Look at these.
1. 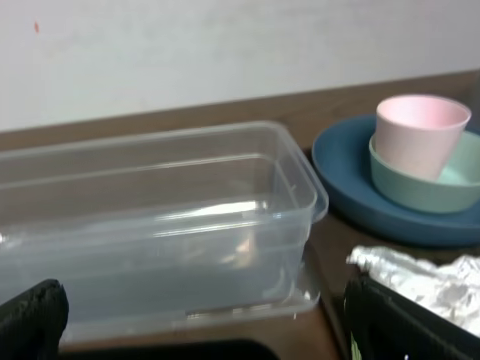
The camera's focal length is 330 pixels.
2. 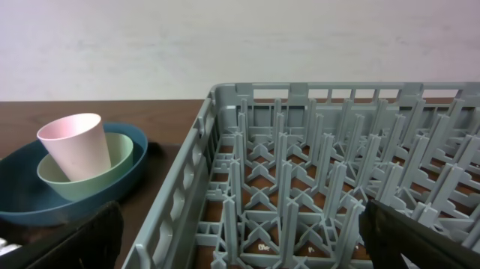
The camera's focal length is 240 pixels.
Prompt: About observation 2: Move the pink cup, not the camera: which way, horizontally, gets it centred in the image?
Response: right

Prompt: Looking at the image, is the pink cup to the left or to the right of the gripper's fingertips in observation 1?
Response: right

